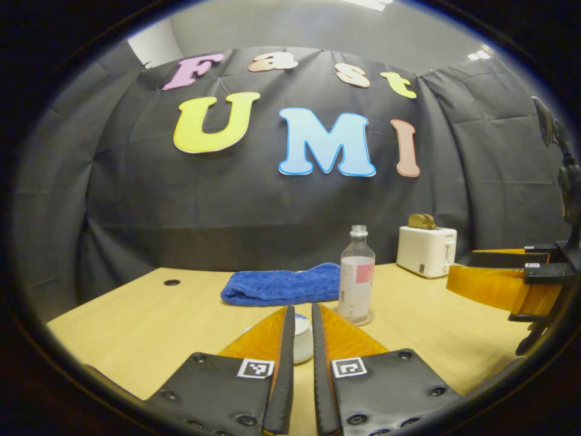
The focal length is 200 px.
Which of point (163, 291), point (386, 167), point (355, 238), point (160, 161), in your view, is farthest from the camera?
point (386, 167)

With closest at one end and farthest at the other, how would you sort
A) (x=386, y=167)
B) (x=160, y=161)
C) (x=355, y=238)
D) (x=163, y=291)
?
(x=355, y=238) < (x=163, y=291) < (x=160, y=161) < (x=386, y=167)

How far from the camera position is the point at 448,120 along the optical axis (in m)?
0.715

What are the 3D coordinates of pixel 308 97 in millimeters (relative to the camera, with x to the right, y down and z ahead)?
(72, -599, 696)

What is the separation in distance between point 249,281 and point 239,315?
15.2 cm

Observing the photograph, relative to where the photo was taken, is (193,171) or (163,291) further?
(193,171)

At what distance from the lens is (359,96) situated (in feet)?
2.340

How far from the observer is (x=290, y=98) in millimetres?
690

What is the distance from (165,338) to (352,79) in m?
1.279

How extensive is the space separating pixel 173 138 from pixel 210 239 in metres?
0.489

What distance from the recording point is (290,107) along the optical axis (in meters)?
0.690

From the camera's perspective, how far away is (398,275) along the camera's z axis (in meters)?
0.538

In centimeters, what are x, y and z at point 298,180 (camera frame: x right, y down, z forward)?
(2.7, -15.6, 69.0)

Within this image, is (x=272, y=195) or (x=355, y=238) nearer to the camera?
(x=355, y=238)

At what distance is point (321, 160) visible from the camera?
2.277 feet

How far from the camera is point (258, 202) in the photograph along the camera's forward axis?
0.678 metres

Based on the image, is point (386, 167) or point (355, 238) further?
point (386, 167)

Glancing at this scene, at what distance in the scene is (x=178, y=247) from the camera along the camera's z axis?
0.655m

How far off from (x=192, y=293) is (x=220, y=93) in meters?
0.899

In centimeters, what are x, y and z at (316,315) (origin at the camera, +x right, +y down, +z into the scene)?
(1.7, 7.6, 11.7)

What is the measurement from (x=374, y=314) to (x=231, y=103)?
3.130ft

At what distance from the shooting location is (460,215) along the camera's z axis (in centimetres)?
68.6

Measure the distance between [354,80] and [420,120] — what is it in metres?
0.411
